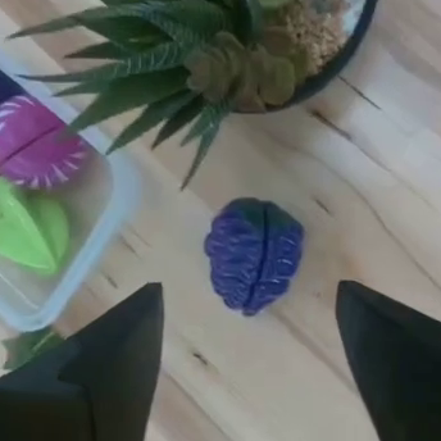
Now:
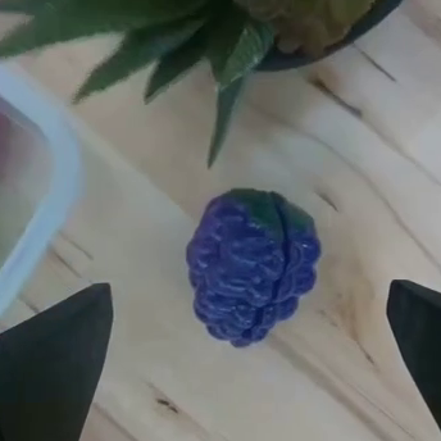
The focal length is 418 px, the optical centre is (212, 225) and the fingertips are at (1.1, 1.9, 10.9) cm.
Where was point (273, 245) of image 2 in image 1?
[257, 241]
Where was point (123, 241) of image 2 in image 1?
[168, 233]
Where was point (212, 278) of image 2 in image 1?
[217, 263]
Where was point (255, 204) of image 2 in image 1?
[249, 210]
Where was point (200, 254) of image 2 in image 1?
[210, 244]
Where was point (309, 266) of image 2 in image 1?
[289, 256]
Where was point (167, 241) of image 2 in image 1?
[195, 232]
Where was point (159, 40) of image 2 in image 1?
[169, 105]
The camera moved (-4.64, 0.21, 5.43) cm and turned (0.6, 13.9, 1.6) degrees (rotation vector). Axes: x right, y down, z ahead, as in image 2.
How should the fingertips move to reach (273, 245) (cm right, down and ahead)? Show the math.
In image 1: (257, 241)
Lens distortion: small
Corrected for the turn = (257, 241) rotated by (-0.6, -13.9, -1.6) degrees = (156, 246)
Shift in x = 156 - 273 = -117 px
Pixels from centre = 156 - 212 = -56 px
Depth = (focal length * move right - pixels from centre * move ahead) / shift = (418 * (-4.64) - (-56) * 5.43) / (-117) = (-1939.52 - (-304.08)) / (-117) = -1635.44 / (-117) = 14.0 cm
Right of the camera = (x - centre x) * depth / focal length = (273 - 212) * 14.0 / 418 = 2.0 cm
Down from the camera = (y - centre y) * depth / focal length = (245 - 225) * 14.0 / 418 = 0.7 cm
Offset = (right, down, depth) - fingertips = (2.0, 0.7, 14.0) - (1.1, 1.9, 10.9) = (0.9, -1.2, 3.1) cm
Between the fingers? no
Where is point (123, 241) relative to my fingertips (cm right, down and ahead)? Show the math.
In image 1: (168, 233)
Lens distortion: small
Corrected for the turn = (168, 233) rotated by (-0.6, -13.9, -1.6) degrees = (61, 241)
Shift in x = 61 - 123 = -62 px
Pixels from centre = 61 - 212 = -151 px
Depth = (focal length * move right - pixels from centre * move ahead) / shift = (418 * (-4.64) - (-151) * 5.43) / (-62) = (-1939.52 - (-819.93)) / (-62) = -1119.59 / (-62) = 18.1 cm
Right of the camera = (x - centre x) * depth / focal length = (123 - 212) * 18.1 / 418 = -3.9 cm
Down from the camera = (y - centre y) * depth / focal length = (241 - 225) * 18.1 / 418 = 0.7 cm
Offset = (right, down, depth) - fingertips = (-3.9, 0.7, 18.1) - (1.1, 1.9, 10.9) = (-5.0, -1.2, 7.2) cm
Between the fingers? no
